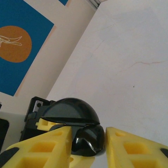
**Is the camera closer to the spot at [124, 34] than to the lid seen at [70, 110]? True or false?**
False

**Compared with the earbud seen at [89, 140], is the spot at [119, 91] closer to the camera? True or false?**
False

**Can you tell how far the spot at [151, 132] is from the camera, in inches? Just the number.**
10.4

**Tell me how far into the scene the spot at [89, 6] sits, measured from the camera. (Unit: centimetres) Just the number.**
76.1

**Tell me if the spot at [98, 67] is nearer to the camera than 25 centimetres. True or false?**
False

